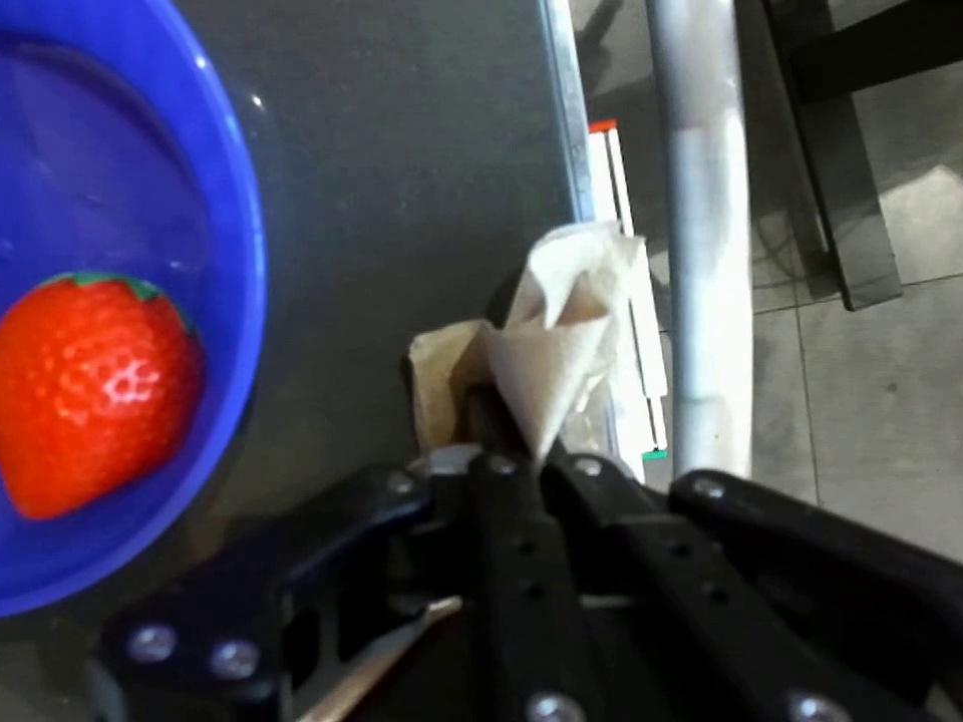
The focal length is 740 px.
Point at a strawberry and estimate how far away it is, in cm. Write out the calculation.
Location: (87, 396)
Edges: (36, 287), (134, 481)
Size in pixels = sqrt((134 - 36)**2 + (481 - 287)**2) = 217 px
Physical size ~ 4.3 cm
Depth = focal length * physical size / size in pixels = 740 * 4.3 / 217 = 14.7 cm
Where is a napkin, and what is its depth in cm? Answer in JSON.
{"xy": [569, 325], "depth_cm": 13.7}
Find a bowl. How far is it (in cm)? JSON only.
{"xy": [192, 129], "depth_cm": 15.0}
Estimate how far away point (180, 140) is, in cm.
15.5
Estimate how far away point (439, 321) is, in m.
0.170
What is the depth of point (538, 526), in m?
0.102
